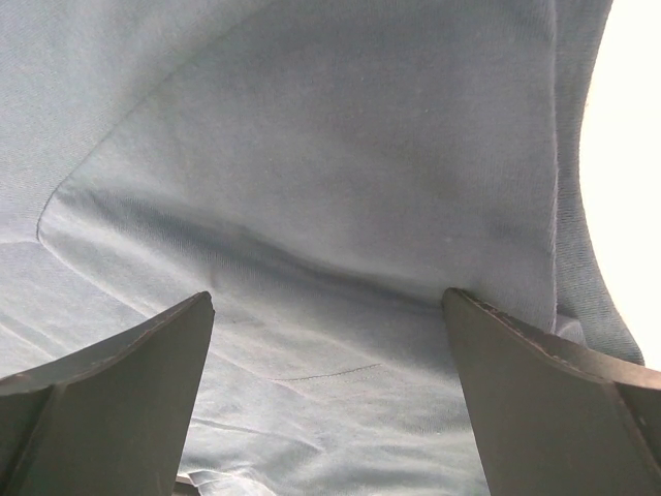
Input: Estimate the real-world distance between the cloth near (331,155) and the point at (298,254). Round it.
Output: Roughly 0.04m.
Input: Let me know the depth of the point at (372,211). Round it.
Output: Roughly 0.13m.
